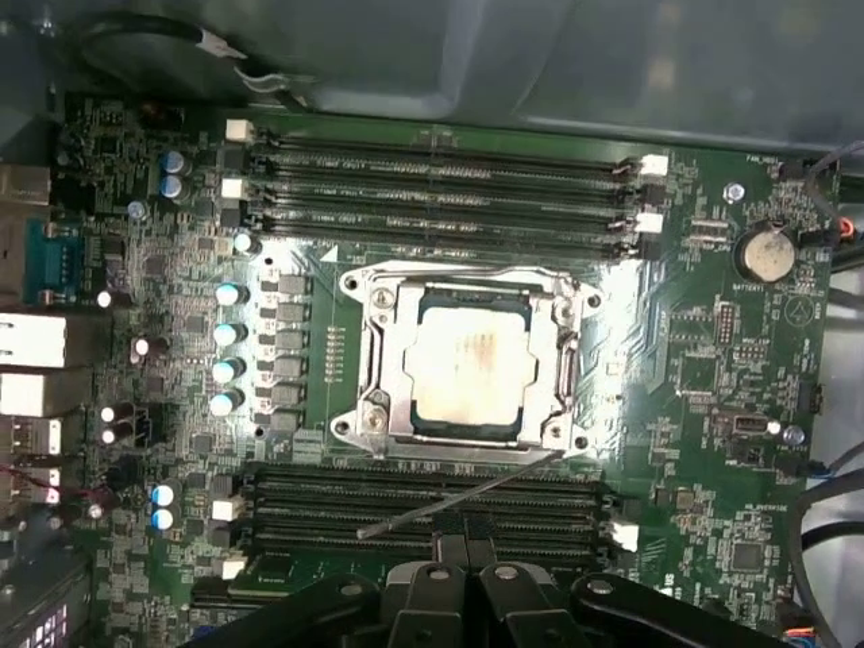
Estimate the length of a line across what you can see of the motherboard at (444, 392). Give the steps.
Physical size ≈ 30.4 cm
Opposite edges: (8, 365), (813, 416)
Size in the image = √((813 - 8)² + (416 - 365)²) = 807 px
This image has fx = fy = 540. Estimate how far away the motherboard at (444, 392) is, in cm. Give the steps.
Distance from the camera = focal length · physical size / size in the image = 540 · 30.4 / 807 = 20.3 cm
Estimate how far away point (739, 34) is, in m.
0.13
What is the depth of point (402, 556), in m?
0.21
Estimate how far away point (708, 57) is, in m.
0.14
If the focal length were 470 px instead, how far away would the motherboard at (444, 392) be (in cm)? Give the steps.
Distance from the camera = focal length · physical size / size in the image = 470 · 30.4 / 807 = 17.7 cm
